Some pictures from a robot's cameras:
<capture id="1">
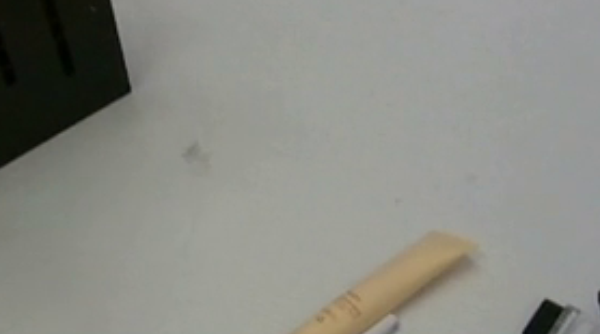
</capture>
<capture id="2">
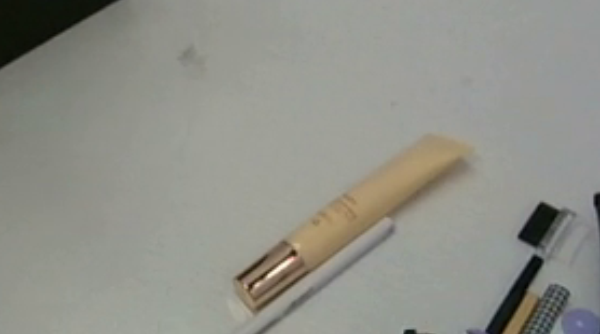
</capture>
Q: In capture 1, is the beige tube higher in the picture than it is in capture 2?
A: no
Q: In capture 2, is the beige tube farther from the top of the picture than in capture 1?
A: no
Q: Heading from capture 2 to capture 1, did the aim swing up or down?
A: up
